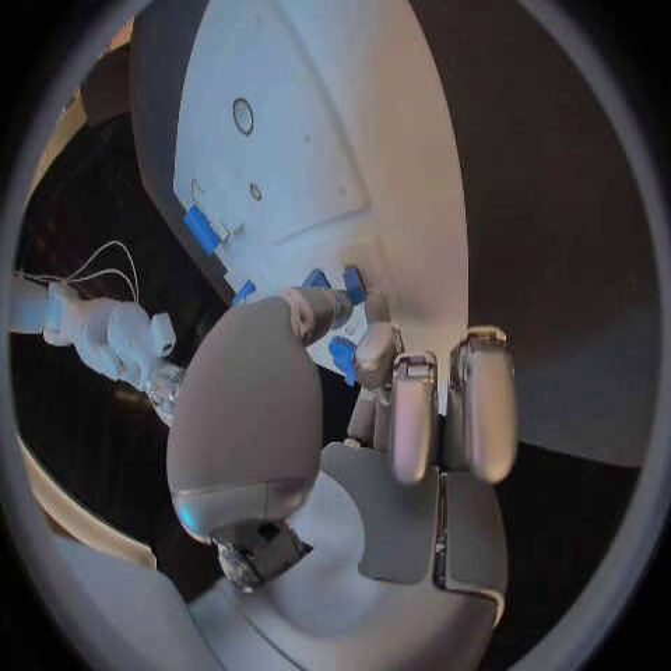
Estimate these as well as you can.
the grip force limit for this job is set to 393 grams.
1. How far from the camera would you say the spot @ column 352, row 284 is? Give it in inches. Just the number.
5.4
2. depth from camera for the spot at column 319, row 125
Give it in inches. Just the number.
3.2
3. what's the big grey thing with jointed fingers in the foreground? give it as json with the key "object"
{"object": "robot hand"}
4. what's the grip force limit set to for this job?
the grip force limit is 393 grams.
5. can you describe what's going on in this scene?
a grey robot hand with jointed fingers reaches toward a pale board that has several blue parts on it. another pale robotic piece with thin white wires is off to the left, and the surroundings are mostly dark.
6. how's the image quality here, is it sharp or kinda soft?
it's a bit soft and grainy, with dark edges around a round fisheye-style view.
